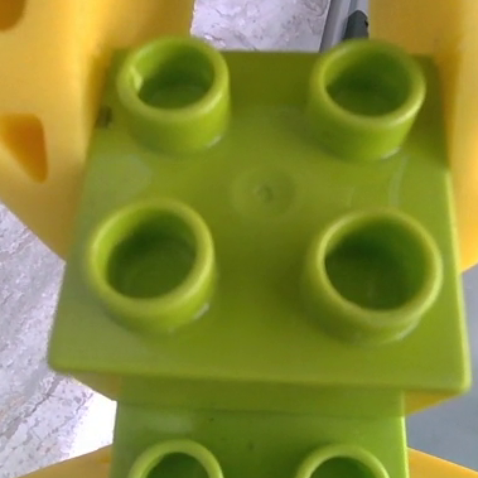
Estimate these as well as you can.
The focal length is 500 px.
From the viewpoint of this photo, the square green brick seen at [260, 265] is 4.0 cm away.
The physical width of the square green brick seen at [260, 265] comes out to 3.0 cm.
